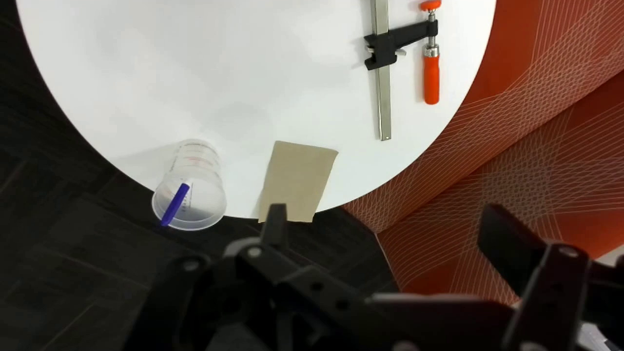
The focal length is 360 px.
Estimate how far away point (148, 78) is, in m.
0.47
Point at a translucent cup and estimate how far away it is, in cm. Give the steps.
Pixel: (196, 167)
Edge pixels: (176, 228), (214, 149)
Apparent span = sqrt((214 - 176)**2 + (228 - 149)**2) = 88 px
True span ~ 12.4 cm
Distance from the camera = focal length * true span / apparent span = 360 * 12.4 / 88 = 50.7 cm
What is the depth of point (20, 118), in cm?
118.3
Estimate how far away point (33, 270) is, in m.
1.58
